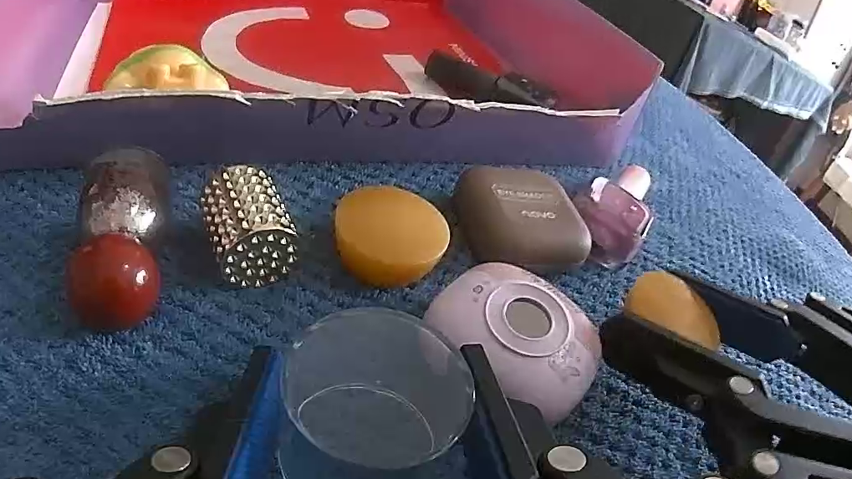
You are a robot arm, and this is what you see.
width of the studded gold cylinder in scene:
24 mm
longest extent of the studded gold cylinder:
38 mm
range the shallow purple box at x=33, y=21 to the studded gold cylinder at x=251, y=232:
184 mm
closest between the shallow purple box and the studded gold cylinder:
the studded gold cylinder
